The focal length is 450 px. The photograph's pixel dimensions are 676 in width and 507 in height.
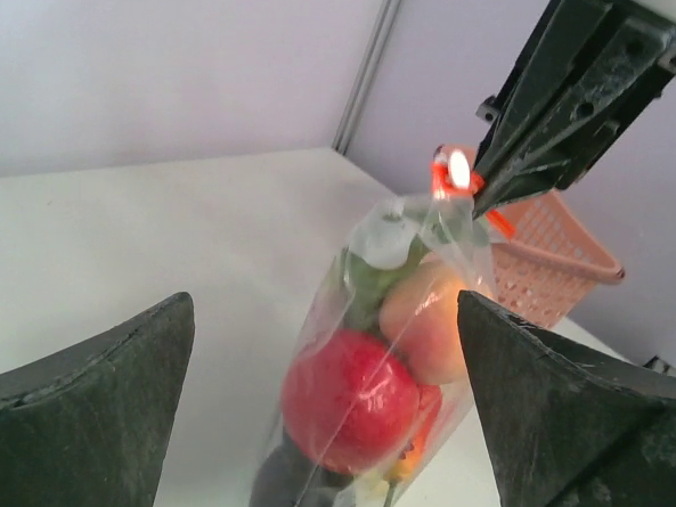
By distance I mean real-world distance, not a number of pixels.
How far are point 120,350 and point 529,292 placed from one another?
1.604 feet

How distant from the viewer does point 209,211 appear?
638 millimetres

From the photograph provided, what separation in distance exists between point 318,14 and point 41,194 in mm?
530

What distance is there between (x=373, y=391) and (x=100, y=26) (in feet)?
1.890

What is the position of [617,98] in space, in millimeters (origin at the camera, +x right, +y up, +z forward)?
(146, 81, 231)

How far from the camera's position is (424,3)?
0.829 metres

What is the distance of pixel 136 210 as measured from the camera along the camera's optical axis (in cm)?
58.5

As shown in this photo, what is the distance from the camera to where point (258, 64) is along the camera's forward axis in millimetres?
742

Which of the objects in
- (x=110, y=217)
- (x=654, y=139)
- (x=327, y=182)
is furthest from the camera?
(x=327, y=182)

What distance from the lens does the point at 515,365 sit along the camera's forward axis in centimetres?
10.4

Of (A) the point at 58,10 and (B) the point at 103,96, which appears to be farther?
(B) the point at 103,96

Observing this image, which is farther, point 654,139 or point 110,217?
point 654,139

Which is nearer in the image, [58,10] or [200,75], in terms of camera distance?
[58,10]

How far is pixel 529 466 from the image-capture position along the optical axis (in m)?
0.098

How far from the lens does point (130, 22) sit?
1.839 ft

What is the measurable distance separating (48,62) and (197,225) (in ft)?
0.860

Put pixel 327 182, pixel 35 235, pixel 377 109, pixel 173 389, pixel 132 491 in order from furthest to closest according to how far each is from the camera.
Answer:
pixel 377 109 > pixel 327 182 > pixel 35 235 > pixel 173 389 > pixel 132 491

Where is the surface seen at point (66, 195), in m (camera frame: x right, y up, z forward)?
(-0.350, 0.075, 0.561)

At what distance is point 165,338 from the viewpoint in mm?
123

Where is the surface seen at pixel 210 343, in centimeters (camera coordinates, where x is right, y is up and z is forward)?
(-13.0, -9.2, 45.1)

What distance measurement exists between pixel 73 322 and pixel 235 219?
276mm

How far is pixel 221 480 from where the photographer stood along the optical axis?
13.73 inches

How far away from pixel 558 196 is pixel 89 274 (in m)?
0.634
